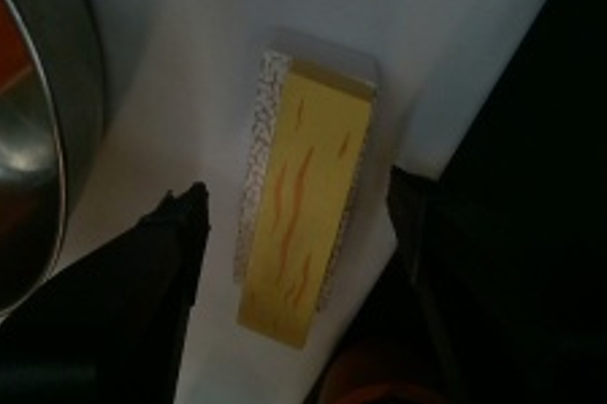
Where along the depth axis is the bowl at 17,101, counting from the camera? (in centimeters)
Roughly 17.6 centimeters.

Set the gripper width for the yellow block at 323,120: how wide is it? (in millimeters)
Around 25 millimeters, I'd say.

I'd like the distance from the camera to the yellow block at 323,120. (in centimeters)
Estimated at 13.2 centimeters.

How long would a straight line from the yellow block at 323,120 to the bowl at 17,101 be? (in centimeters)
I get 13.0 centimeters.

